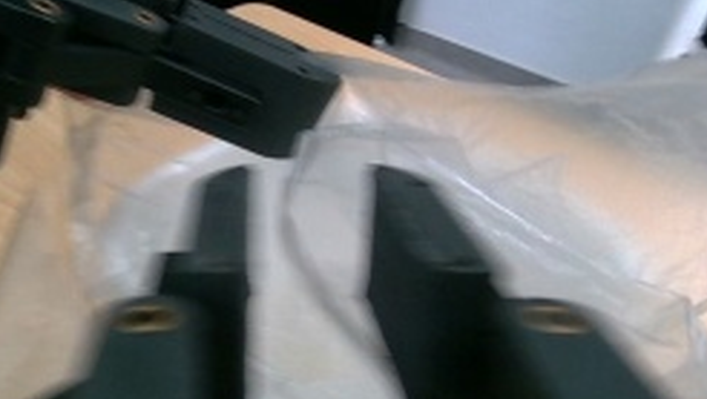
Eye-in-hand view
Input: Estimate depth: point x=564, y=348.
Output: 6.8 centimeters
Input: Measure point x=242, y=12 to point x=676, y=279, straight line.
Output: 47.7 centimeters
Input: Which is further into the scene, point x=265, y=116 or point x=676, y=279?
Output: point x=676, y=279
Input: Range to point x=320, y=10?
Output: 170.5 centimeters
Input: Which of these two is further from the camera: point x=242, y=12, point x=610, y=363?
Output: point x=242, y=12
